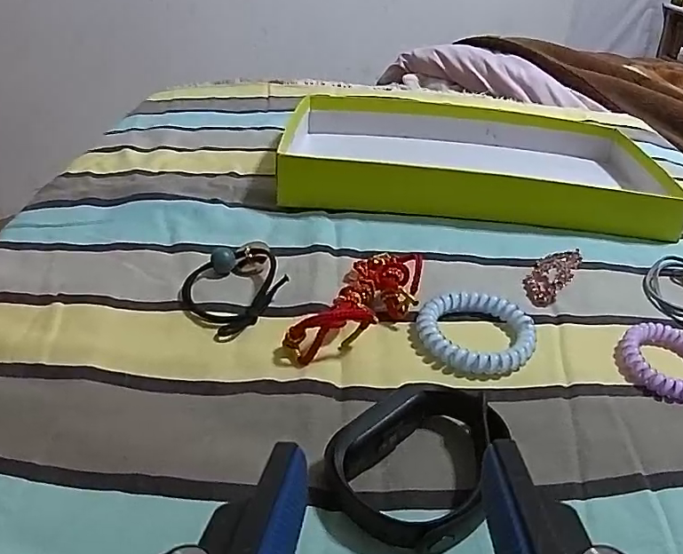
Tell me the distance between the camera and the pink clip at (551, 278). 28 centimetres
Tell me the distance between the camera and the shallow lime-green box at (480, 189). 32 centimetres
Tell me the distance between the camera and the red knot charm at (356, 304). 25 centimetres
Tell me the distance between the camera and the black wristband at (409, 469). 18 centimetres
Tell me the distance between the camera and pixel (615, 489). 17 centimetres
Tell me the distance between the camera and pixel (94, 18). 111 centimetres
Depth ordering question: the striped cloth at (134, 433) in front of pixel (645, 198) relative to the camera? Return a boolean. true
